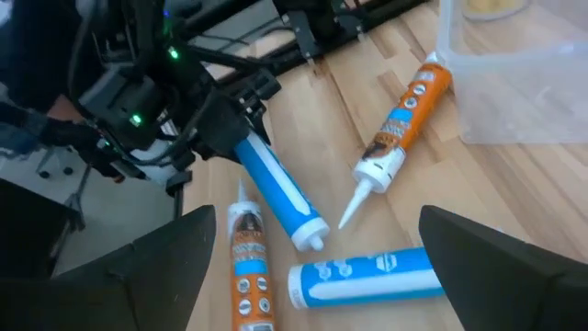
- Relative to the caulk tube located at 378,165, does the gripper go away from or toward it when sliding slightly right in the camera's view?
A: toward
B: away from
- A
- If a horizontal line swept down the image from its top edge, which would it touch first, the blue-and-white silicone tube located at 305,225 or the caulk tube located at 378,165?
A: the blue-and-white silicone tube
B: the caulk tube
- B
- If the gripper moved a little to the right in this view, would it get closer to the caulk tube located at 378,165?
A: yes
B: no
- A
